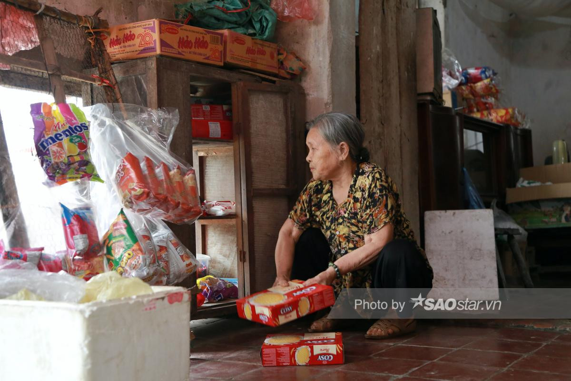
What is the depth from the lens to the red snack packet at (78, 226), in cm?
214.5
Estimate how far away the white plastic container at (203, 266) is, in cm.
368.6
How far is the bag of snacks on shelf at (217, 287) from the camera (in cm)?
345.3
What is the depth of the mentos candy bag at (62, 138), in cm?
218.8
